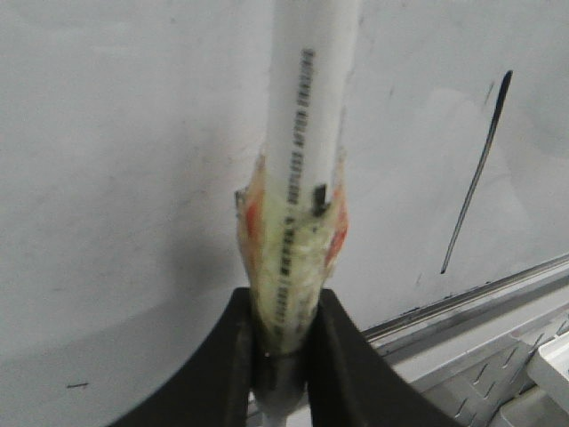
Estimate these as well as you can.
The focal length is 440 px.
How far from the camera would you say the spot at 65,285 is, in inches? roughly 4.7 inches
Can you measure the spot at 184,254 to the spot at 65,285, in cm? roughly 3.2 centimetres
